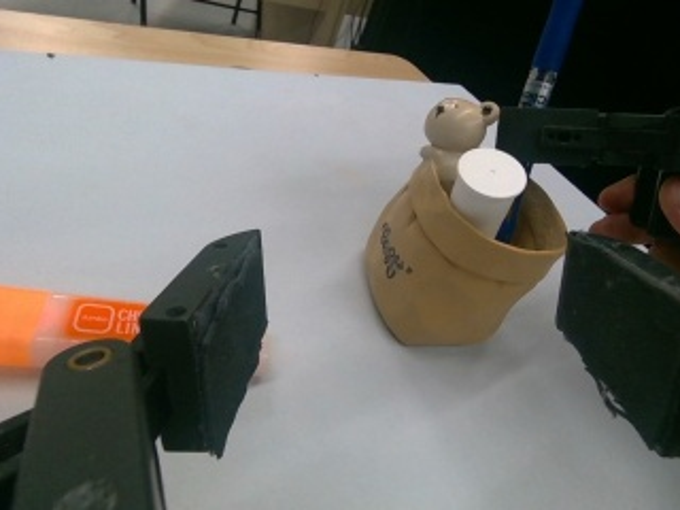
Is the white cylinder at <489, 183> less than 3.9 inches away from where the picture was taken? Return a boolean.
False
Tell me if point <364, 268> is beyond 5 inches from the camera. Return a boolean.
True
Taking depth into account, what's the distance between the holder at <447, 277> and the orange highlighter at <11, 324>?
6.2 inches
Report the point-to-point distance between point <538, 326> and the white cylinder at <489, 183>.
5.5 inches
